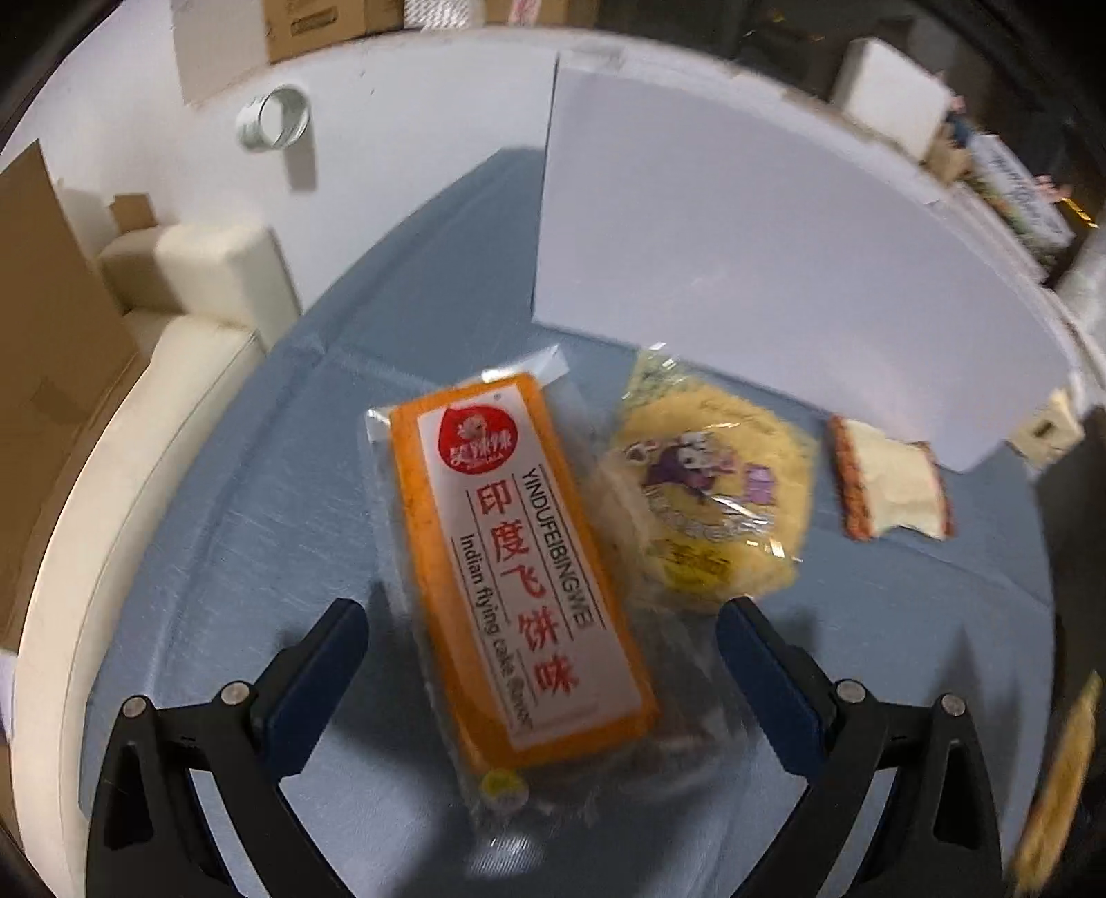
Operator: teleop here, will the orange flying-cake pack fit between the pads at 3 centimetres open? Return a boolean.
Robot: False
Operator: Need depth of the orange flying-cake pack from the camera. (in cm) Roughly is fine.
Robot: 10 centimetres.
